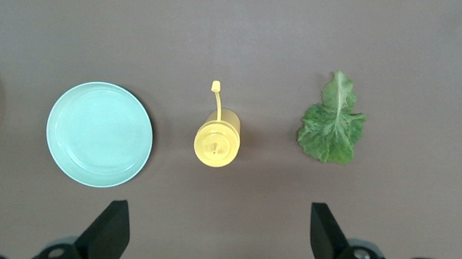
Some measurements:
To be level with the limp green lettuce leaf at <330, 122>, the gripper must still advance 15.7 inches.
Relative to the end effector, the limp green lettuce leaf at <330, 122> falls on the right.
